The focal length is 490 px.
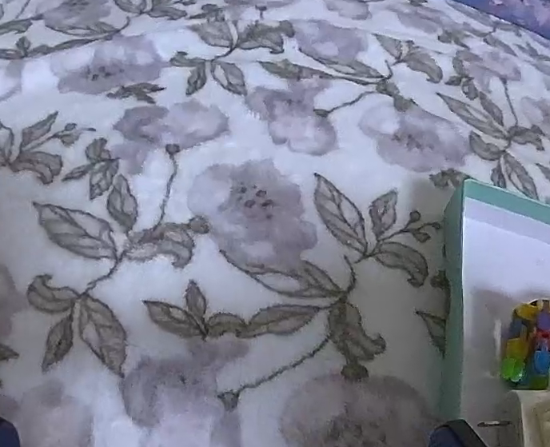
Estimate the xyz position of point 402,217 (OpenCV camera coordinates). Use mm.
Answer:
(74, -5, 279)

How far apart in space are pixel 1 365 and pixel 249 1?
0.34 m

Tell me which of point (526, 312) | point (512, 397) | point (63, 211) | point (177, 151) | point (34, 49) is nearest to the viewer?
point (512, 397)

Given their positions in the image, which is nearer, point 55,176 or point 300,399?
point 300,399

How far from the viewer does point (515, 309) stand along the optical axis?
0.23m

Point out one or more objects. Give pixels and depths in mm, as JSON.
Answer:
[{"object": "teal-rimmed tray", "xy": [452, 273], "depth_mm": 241}]

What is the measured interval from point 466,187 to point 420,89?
11.7 centimetres

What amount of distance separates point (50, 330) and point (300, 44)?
0.877 feet

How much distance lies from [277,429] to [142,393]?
0.201 feet

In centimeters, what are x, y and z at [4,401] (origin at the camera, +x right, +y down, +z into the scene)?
(-11.9, 7.7, 18.3)

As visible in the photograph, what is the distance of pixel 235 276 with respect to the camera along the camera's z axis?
0.24m

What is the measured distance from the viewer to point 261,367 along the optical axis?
0.21m

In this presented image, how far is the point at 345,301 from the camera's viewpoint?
24.1 cm

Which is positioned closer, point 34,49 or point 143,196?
point 143,196

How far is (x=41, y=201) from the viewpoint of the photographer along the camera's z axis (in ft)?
0.81

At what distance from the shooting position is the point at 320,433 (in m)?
0.20

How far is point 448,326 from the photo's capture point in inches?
8.97

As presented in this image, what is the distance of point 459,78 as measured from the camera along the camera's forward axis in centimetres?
37.2
